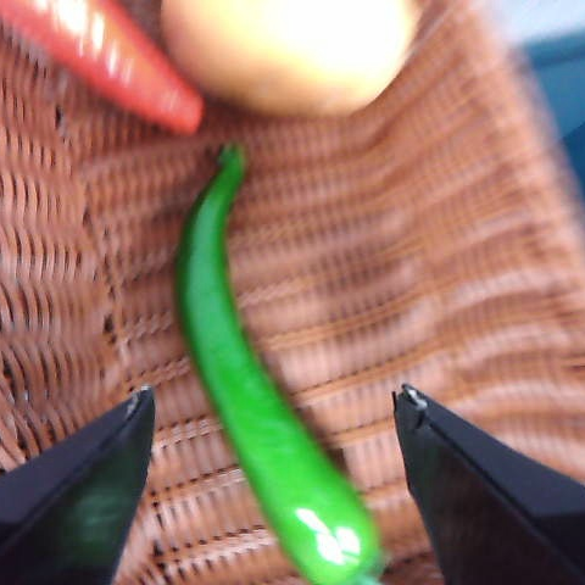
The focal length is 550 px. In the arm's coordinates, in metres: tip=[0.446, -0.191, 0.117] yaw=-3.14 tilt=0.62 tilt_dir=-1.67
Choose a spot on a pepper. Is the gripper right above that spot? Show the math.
Pepper: pixel (255, 402)
Going straight down, the gripper lands at: (264, 416)
Gap right in the image ≈ -0.003 m
Gap up in the image ≈ 0.005 m
Image right, in the arm's axes = (cos(yaw), sin(yaw)) = (cos(-3.14), sin(-3.14)) = (-1.000, -0.002)
Image up, in the arm's axes = (-sin(yaw), cos(yaw)) = (0.002, -1.000)
Move = gap right · image right + gap up · image up = -0.003 · (-1.000, -0.002) + 0.005 · (0.002, -1.000) = (0.003, -0.005) m
Goal = tip + move = (0.446, -0.191) + (0.003, -0.005) = (0.449, -0.196) m
Length of the move = √(0.003² + (-0.005)²) = 0.006 m
Lined up (within 0.02 m)? 0.006 < 0.02, so yes
